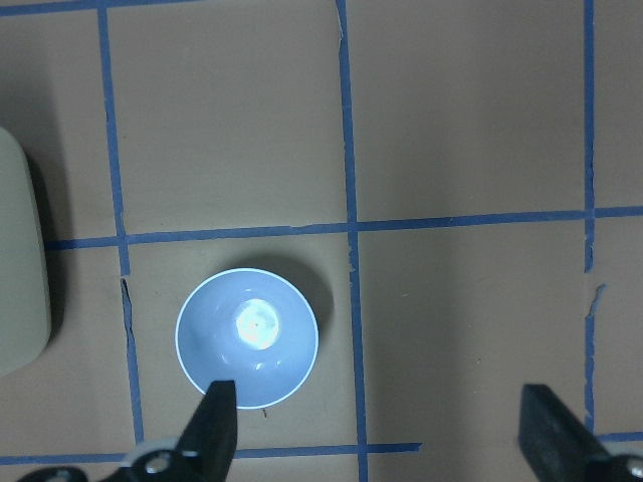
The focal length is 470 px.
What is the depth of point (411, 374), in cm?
49.3
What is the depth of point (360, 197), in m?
0.48
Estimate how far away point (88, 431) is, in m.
0.51
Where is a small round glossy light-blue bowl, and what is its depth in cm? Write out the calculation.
Pixel: (246, 325)
Endpoints: (182, 309), (312, 364)
Span in pixels = sqrt((312 - 182)^2 + (364 - 309)^2) = 141 px
Real span ≈ 13.6 cm
Depth = focal length * real span / span in pixels = 470 * 13.6 / 141 = 45.3 cm
